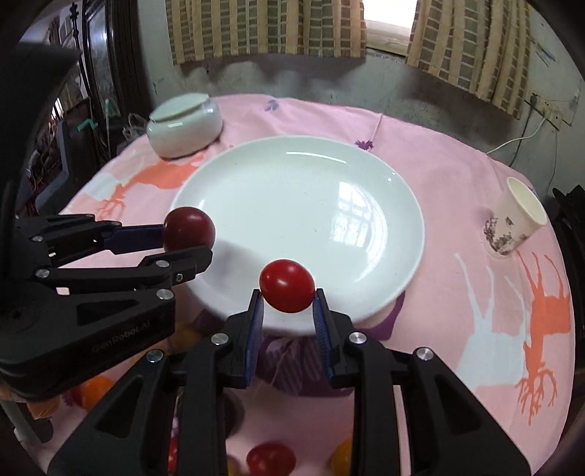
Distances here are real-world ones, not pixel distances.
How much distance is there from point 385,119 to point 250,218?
1.124 ft

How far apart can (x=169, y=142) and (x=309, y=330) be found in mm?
335

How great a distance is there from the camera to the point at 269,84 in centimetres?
83.8

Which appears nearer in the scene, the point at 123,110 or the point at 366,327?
the point at 366,327

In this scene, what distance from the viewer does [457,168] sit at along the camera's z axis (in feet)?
0.930

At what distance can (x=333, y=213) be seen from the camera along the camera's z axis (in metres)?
0.235

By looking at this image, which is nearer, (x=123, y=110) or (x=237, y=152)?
(x=237, y=152)

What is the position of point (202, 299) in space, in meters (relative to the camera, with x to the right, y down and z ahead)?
(-0.063, 0.043, 0.149)

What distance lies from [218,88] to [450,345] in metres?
1.265

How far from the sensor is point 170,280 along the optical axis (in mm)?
91

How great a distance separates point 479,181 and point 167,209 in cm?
47.2

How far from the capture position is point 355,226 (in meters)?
0.222

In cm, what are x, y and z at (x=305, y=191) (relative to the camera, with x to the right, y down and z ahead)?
(1.8, -5.5, 25.6)

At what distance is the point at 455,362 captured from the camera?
0.438ft

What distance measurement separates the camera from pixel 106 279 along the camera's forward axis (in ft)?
0.214

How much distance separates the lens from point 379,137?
327 millimetres

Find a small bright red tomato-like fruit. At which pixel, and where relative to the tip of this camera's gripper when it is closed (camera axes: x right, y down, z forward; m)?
(287, 280), offset (-0.002, -0.016, -0.020)
